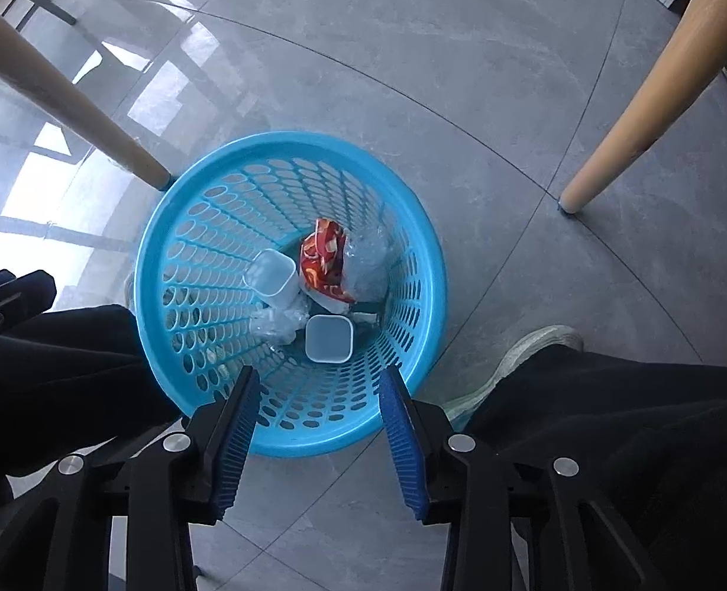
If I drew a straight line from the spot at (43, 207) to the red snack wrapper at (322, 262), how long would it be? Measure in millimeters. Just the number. 683
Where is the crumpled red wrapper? Inside the blue basket
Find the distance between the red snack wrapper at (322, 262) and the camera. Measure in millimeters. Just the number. 467
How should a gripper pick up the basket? Pinch the rim and keep it upright
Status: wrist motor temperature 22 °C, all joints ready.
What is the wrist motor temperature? The wrist motor temperature is 22 °C.
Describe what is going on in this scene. A round blue plastic basket with holes in its sides stands on a shiny grey tiled floor, holding a red wrapper, clear plastic and small square translucent containers. Wooden furniture legs and someone's dark-clothed legs are around it. Two black gripper jaws with blue pads reach in from the bottom of the view.
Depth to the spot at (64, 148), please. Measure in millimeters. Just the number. 567
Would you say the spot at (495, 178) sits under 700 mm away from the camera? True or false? true
